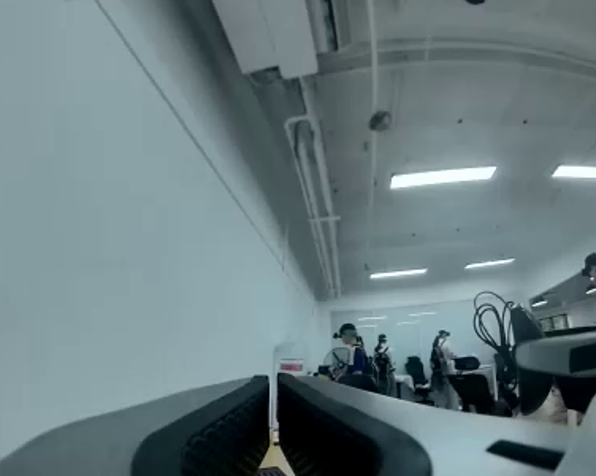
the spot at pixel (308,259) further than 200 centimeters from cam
yes

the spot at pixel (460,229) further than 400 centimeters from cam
yes

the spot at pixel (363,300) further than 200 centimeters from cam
yes

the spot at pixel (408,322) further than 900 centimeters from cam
no

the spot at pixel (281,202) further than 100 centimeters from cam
yes

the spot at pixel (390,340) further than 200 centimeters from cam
yes

